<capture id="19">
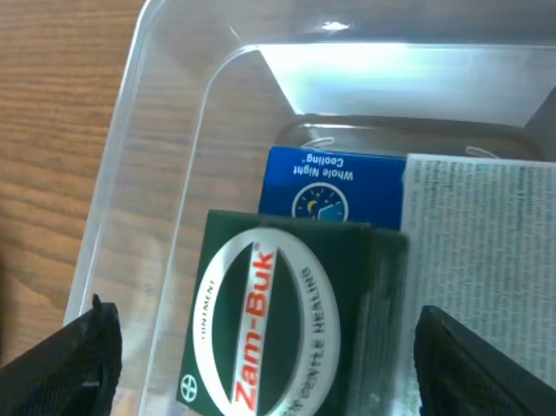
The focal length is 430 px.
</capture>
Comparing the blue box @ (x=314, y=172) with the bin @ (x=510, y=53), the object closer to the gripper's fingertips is the blue box.
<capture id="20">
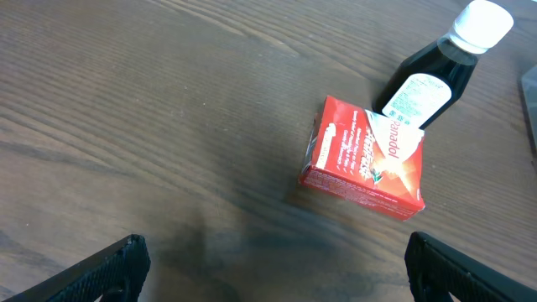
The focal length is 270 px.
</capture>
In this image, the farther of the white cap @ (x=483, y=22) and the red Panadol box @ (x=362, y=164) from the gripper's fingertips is the white cap.
